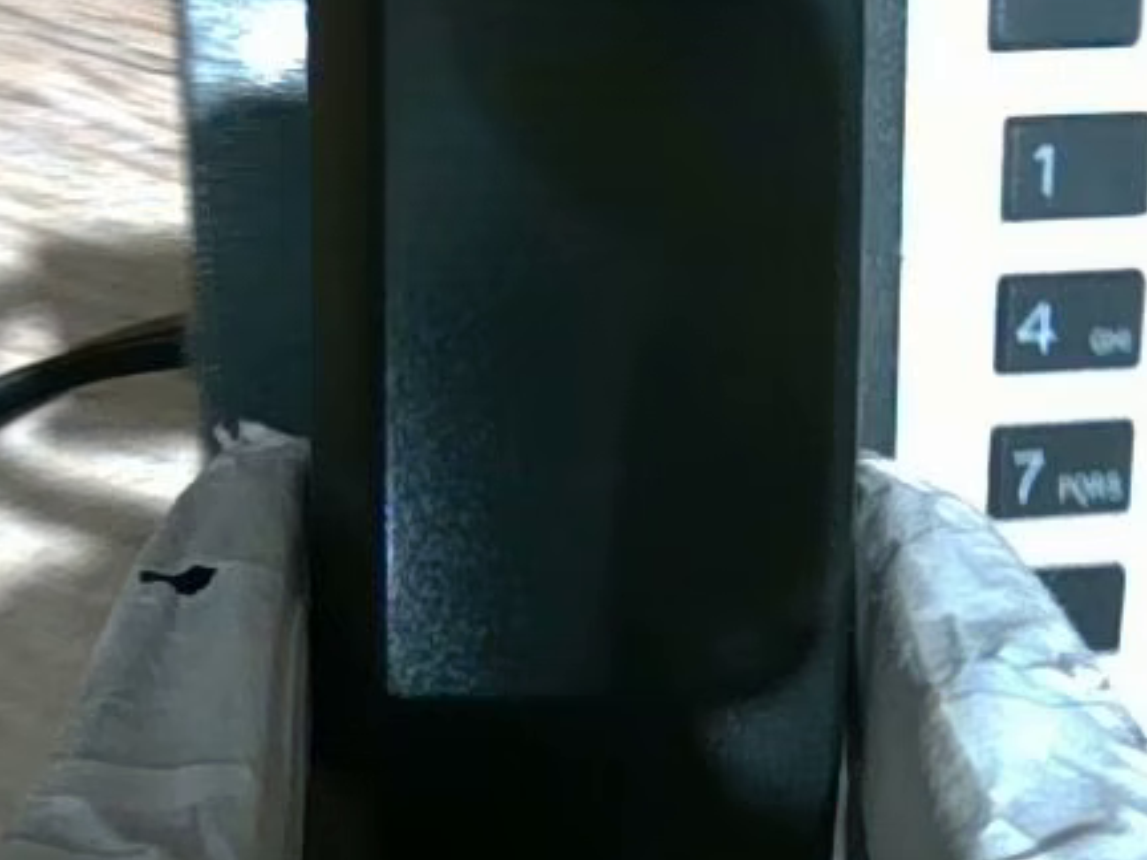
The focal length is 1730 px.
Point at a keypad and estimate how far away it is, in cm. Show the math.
Location: (1063, 311)
Endpoints: (996, 322), (1140, 322)
Span in pixels = 1140 - 996 = 144 px
True span: about 1.4 cm
Depth = focal length * true span / span in pixels = 1730 * 1.4 / 144 = 16.8 cm
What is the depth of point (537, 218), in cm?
9.4
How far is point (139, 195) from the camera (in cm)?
20.9
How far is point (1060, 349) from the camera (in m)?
0.17
